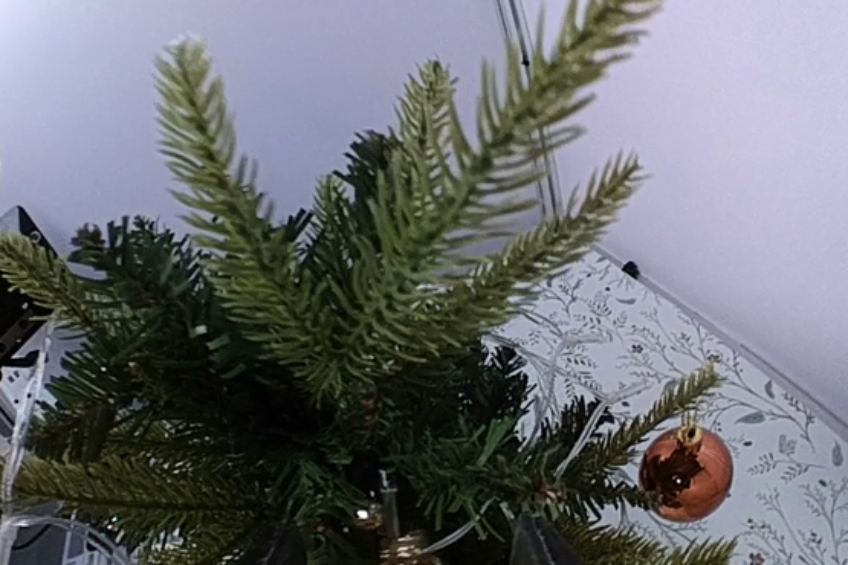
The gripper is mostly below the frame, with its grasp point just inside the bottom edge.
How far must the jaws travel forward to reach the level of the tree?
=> 4.2 cm
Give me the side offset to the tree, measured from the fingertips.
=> 3.5 cm to the left
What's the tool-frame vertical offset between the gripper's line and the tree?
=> 1.0 cm up
